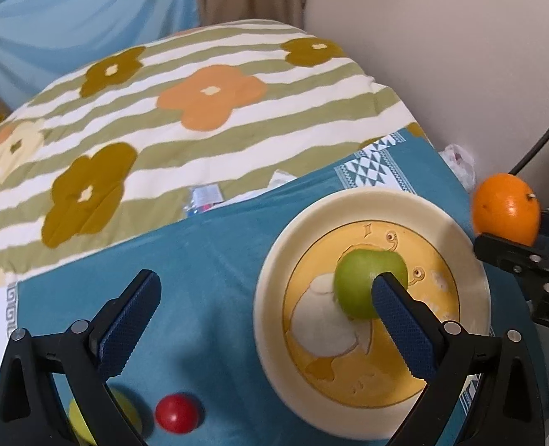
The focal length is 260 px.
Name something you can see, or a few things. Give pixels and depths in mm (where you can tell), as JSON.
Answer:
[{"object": "blue cloth", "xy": [207, 270], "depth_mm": 203}, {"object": "flowered striped quilt", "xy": [169, 112], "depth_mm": 551}, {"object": "red fruit", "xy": [177, 413], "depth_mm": 128}, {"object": "cream plate", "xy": [269, 299], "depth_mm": 168}, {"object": "green apple", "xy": [357, 279], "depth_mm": 160}, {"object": "yellow-green fruit", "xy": [79, 420]}]

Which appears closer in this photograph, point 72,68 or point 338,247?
point 338,247

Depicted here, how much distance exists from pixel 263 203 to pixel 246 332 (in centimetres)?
11.5

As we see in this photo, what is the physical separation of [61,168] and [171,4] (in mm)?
985

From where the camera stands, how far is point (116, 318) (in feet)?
0.230

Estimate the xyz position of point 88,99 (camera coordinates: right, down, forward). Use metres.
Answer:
(-0.611, -0.390, 0.603)

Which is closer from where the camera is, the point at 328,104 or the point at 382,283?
the point at 382,283

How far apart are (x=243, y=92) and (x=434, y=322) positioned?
655mm

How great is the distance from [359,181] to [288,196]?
7.6 cm

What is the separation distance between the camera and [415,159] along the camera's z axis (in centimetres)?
25.9

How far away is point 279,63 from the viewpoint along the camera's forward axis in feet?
2.192

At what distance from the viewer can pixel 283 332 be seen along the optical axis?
172mm

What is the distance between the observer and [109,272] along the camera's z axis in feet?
0.643

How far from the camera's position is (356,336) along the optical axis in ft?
0.574

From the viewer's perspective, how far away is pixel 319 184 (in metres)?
0.246

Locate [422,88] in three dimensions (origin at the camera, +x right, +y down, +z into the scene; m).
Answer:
(0.490, -0.424, 0.653)

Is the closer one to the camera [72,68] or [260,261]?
[260,261]

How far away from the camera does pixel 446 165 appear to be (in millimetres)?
255
